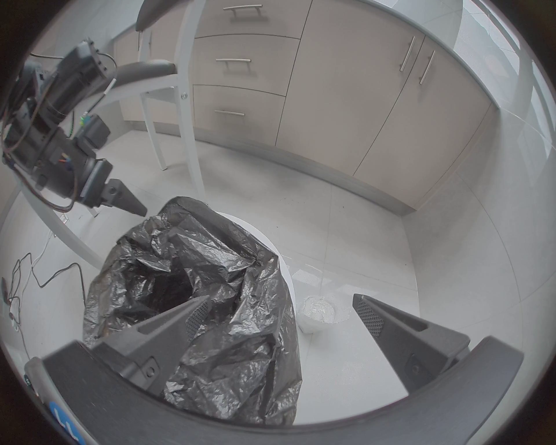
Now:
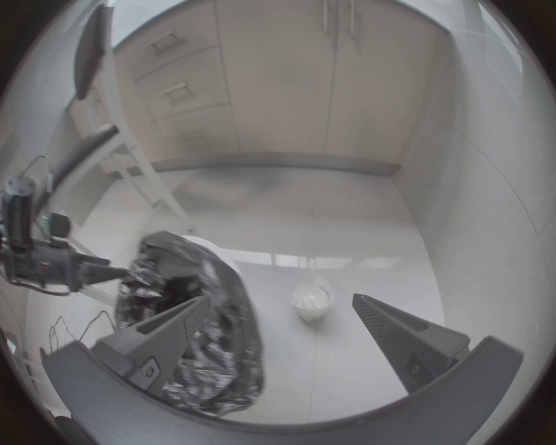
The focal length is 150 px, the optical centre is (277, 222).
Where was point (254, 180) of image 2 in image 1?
[278, 178]
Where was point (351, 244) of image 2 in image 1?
[357, 267]
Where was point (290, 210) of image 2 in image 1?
[308, 219]
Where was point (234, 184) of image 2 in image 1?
[257, 175]
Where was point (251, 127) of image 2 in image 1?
[295, 126]
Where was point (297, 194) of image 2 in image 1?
[317, 205]
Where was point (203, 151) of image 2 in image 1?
[237, 132]
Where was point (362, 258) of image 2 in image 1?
[364, 283]
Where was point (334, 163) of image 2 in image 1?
[356, 188]
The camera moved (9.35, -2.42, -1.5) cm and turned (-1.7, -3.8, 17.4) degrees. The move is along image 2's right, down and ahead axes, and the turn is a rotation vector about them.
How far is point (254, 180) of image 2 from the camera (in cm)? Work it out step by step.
Same point in image 1: (278, 178)
Lens distortion: small
Without the rotation = (278, 178) rotated by (1.7, 3.8, -17.4) degrees = (274, 173)
Parallax in x = 274 − 254 = 20 px
Pixels from centre = 274 − 277 = -3 px
Depth = (focal length × move right − pixels from centre × move ahead) / parallax = (150 × 9.35 − (-3) × (-1.5)) / 20 = (1402.5 − 4.5) / 20 = 1398 / 20 = 69.9 cm
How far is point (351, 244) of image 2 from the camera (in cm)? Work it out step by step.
Same point in image 1: (357, 267)
Lens distortion: too large to triangulate
Estimated depth ≈ 48.1 cm
